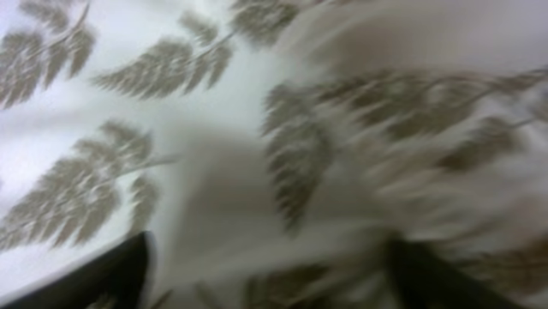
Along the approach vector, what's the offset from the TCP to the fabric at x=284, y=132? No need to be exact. 0.04 metres
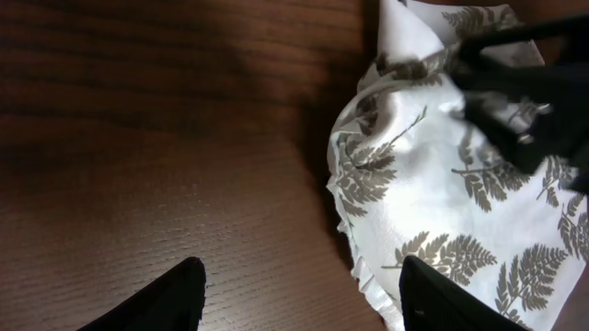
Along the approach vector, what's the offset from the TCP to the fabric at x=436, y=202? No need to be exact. 0.07 metres
